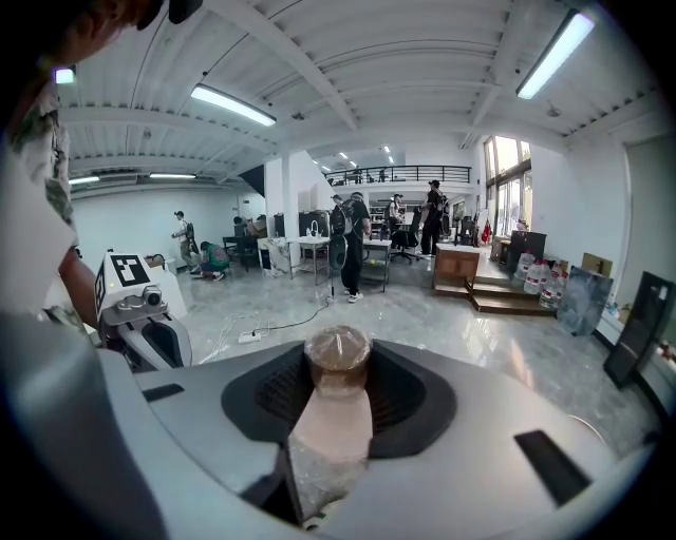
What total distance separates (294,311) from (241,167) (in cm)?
447.4

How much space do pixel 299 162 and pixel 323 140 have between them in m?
1.065

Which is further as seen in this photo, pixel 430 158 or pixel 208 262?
pixel 430 158

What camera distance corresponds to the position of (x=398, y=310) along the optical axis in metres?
2.102

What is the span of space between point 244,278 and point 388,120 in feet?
14.180

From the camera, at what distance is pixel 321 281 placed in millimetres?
3232

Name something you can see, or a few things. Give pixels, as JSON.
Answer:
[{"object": "small container", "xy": [336, 361]}]

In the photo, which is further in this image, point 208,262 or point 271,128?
point 208,262

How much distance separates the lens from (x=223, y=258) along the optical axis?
3.388 m

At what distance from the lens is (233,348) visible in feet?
4.496

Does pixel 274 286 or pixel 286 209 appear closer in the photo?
pixel 274 286

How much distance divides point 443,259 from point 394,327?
4.359 ft

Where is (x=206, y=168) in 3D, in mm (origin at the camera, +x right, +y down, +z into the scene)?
(-3845, -2771, 3414)

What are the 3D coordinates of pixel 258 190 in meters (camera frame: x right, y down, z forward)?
(-2.819, -2.555, 4.928)

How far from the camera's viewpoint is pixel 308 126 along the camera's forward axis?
251.9cm

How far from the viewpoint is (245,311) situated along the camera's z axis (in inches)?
81.52

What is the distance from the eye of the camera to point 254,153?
3.474 metres

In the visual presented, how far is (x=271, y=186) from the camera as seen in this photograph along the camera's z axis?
3901mm
